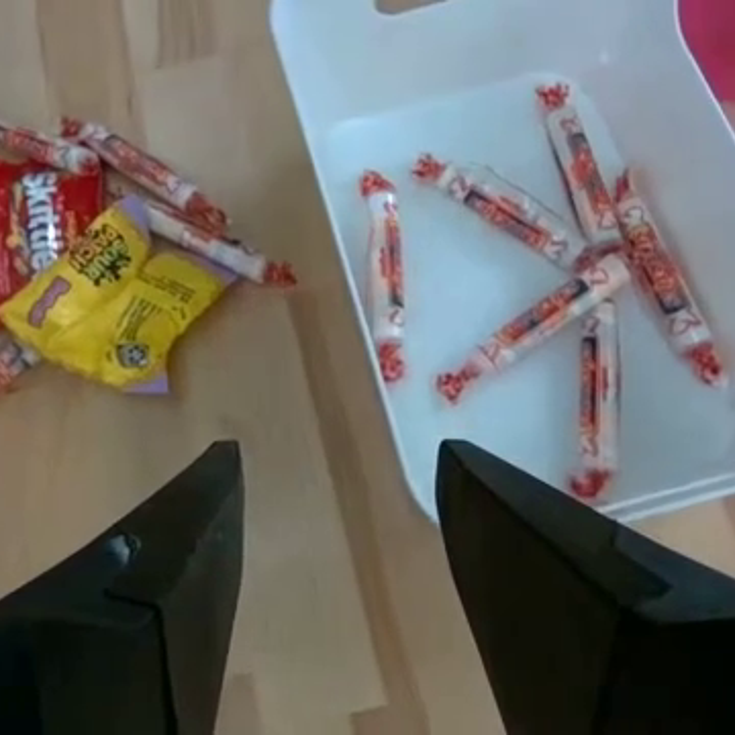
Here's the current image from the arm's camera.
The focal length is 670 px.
1. How far do I shift left or right to line up with the red-and-white candy stick seen at (523, 335)? (in mm) A rough figure will do. Return JSON. Use signs: + is right.
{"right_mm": 72}
2. The white bin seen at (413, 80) closer than 94 mm to the fingertips? Return JSON.
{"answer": false}
3. What's the along-axis gap between the gripper tips and the red-and-white candy stick seen at (523, 335)? (in mm) A rough figure will do. Return JSON.
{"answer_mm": 132}
